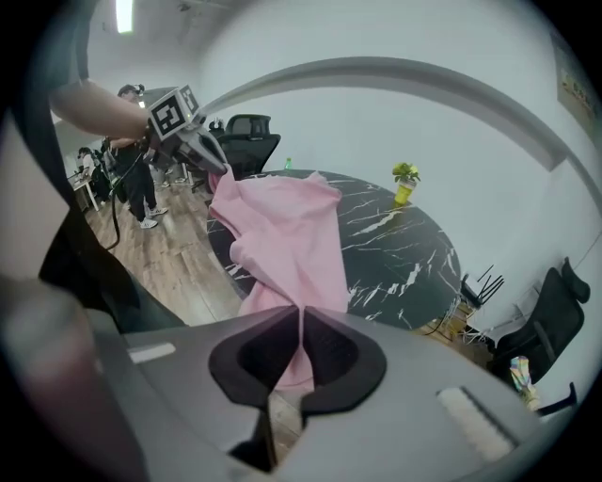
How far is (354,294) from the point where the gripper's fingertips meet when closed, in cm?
11.8

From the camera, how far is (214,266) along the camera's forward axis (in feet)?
3.286

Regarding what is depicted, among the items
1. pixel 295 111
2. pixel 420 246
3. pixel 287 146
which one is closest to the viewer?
pixel 420 246

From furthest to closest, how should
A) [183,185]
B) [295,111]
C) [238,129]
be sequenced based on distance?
[183,185], [295,111], [238,129]

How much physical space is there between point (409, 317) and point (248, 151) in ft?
3.960

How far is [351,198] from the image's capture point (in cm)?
48.2

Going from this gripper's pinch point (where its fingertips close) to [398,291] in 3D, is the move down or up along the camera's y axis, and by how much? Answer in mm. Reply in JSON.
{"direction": "down", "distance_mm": 35}

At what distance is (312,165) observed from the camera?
46.85 inches

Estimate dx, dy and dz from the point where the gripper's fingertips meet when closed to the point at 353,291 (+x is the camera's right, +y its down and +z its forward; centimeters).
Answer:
(7.7, 2.6, 8.7)

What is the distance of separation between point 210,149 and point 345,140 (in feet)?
3.265

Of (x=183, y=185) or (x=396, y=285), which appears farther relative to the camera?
(x=183, y=185)

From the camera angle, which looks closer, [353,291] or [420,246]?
[353,291]

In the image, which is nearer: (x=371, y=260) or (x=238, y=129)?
(x=371, y=260)

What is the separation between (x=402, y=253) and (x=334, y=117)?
1.126 metres

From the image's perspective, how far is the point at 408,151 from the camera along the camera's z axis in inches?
27.43

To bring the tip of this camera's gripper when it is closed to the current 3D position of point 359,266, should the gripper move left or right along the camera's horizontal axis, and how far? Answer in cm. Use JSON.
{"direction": "right", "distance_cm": 10.1}

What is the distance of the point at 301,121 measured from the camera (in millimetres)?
1055

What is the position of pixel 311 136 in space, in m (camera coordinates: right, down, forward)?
(0.059, -0.861, 1.071)

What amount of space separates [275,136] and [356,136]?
606 millimetres

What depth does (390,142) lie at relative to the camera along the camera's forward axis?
742 mm

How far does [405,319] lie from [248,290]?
220mm

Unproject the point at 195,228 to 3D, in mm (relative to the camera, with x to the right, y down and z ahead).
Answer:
(-1210, -96, 1332)

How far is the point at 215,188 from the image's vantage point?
0.888ft

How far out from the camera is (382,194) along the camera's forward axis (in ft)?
1.916

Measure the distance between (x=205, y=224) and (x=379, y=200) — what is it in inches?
65.92

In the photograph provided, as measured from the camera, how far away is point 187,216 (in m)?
1.485

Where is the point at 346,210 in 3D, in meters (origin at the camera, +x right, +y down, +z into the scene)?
(0.120, -0.077, 0.396)
